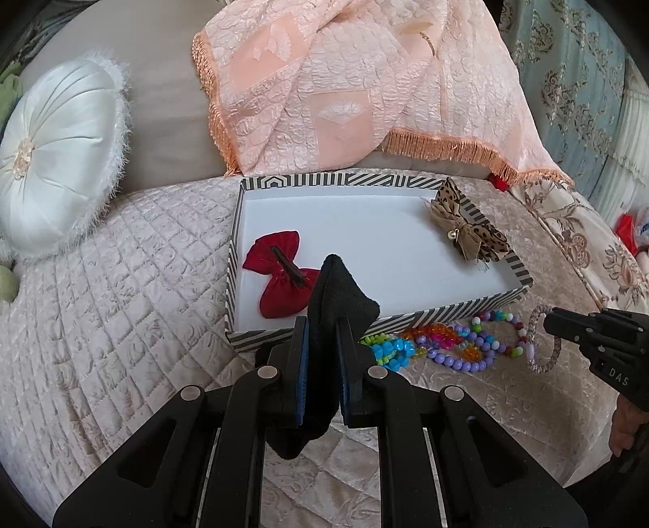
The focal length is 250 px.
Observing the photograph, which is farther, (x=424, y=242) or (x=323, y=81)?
(x=323, y=81)

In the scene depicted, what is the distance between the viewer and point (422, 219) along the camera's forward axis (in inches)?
12.97

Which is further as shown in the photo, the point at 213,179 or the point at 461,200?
the point at 213,179

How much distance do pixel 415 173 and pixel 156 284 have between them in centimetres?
48.0

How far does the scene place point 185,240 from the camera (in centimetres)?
27.8

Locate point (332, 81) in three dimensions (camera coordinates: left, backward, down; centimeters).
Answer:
(-1.9, -32.8, -30.4)

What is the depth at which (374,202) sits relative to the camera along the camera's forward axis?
0.347 metres

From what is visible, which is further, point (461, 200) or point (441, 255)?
point (461, 200)

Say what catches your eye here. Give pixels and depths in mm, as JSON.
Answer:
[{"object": "quilted cream bedspread", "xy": [122, 293], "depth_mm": 216}]

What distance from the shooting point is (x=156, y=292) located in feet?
0.731

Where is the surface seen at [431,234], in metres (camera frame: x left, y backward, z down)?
(-0.148, -0.309, -0.043)

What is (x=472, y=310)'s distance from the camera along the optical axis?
0.210 metres

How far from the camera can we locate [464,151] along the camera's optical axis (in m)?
0.414

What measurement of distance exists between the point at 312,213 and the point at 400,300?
0.159m

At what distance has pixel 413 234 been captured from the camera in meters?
0.305

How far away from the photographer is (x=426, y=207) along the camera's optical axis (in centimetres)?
35.5

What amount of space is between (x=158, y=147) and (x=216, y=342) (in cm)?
39.8

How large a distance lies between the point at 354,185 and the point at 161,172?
37.3 centimetres
